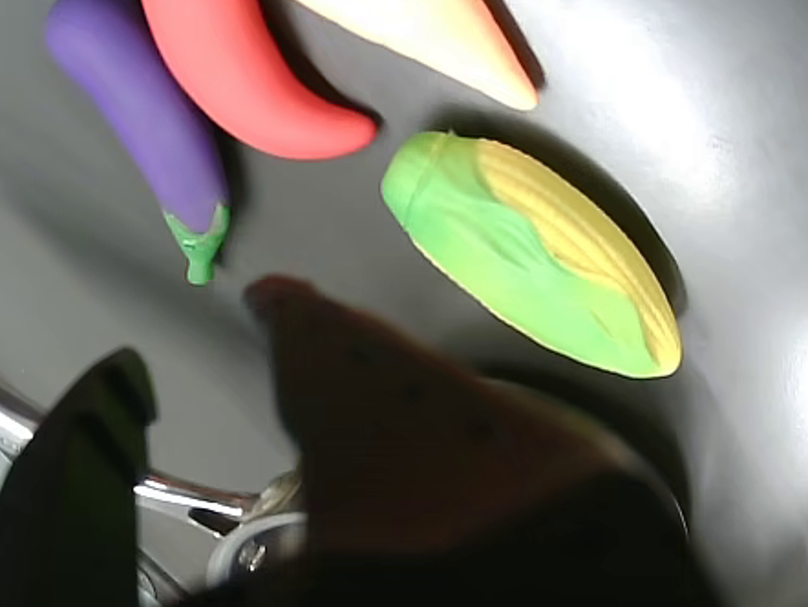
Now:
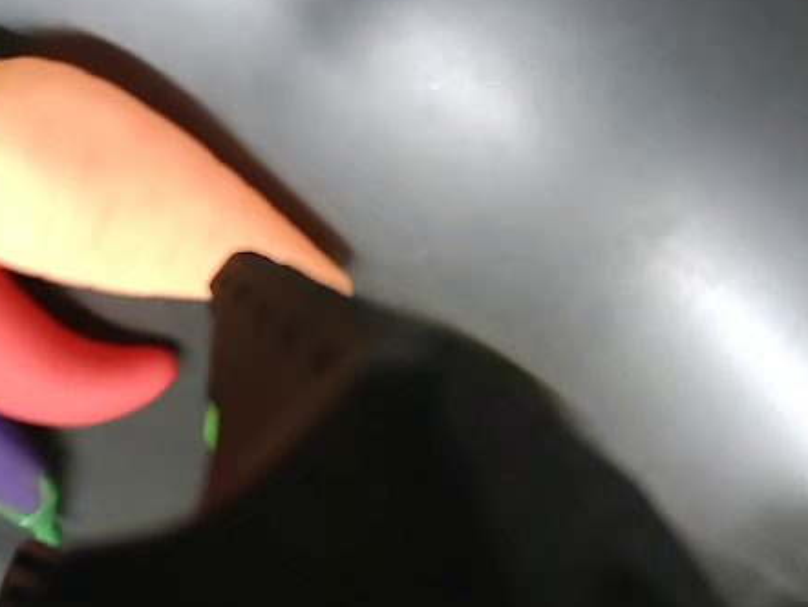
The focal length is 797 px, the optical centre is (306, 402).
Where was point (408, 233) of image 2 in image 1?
[590, 74]
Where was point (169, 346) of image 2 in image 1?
[372, 118]
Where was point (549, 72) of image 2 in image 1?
out of view
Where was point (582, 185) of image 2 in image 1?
[733, 80]
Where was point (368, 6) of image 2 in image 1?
out of view
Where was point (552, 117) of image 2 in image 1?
[720, 17]
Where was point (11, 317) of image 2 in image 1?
[254, 39]
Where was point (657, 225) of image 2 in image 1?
[787, 136]
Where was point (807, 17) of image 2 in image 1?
out of view
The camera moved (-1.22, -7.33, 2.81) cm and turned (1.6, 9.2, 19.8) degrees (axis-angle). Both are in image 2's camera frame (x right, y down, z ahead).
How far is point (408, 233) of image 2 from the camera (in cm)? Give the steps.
Same point in image 1: (590, 74)
Lens distortion: too large to triangulate
Depth ≈ 20.9 cm
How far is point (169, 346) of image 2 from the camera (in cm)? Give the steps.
Same point in image 1: (372, 118)
Lens distortion: too large to triangulate
Depth ≈ 24.4 cm
